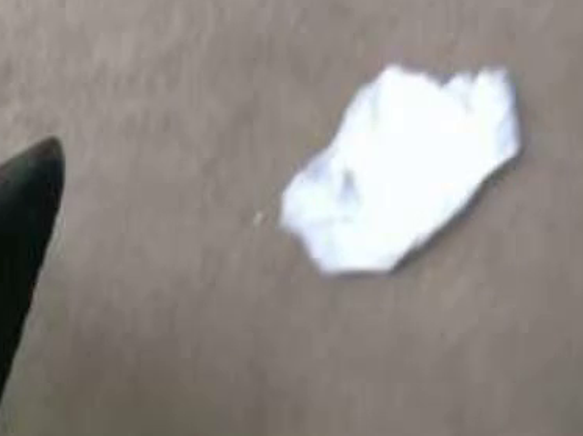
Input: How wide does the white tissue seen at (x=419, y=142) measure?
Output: 7.2 centimeters
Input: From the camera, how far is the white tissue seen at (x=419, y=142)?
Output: 37.3 centimeters
